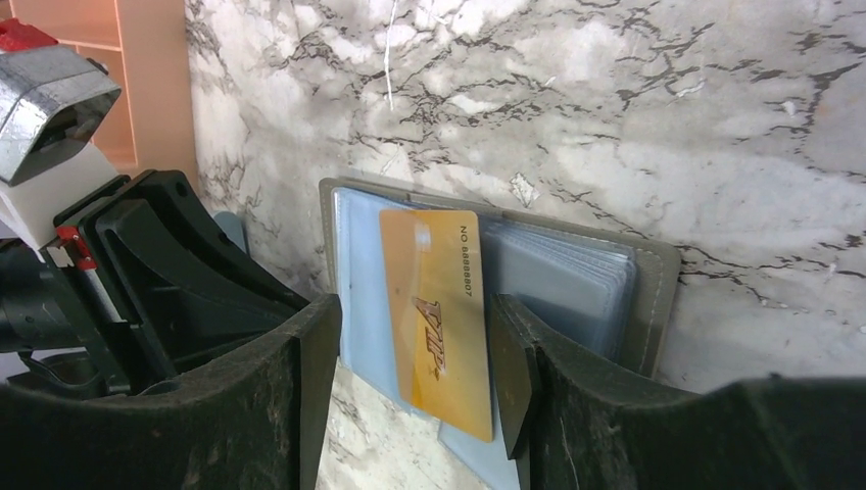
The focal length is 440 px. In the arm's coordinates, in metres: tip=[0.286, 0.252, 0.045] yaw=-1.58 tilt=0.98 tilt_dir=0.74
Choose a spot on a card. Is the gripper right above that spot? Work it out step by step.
Card: at (431, 245)
Going straight down, the gripper lands at: (450, 291)
Gap right in the picture ≈ -0.009 m
Gap up in the picture ≈ 0.015 m
Picture right, in the arm's axes = (cos(yaw), sin(yaw)) = (cos(-1.58), sin(-1.58)) = (-0.009, -1.000)
Picture up, in the arm's axes = (-sin(yaw), cos(yaw)) = (1.000, -0.009)
Move = gap right * picture right + gap up * picture up = -0.009 * (-0.009, -1.000) + 0.015 * (1.000, -0.009) = (0.015, 0.009) m
Target = tip + move = (0.286, 0.252) + (0.015, 0.009) = (0.301, 0.261) m
Distance to move = sqrt(0.015^2 + 0.009^2) = 0.017 m
Lined up (within 0.02 m)? 0.017 < 0.02, so yes
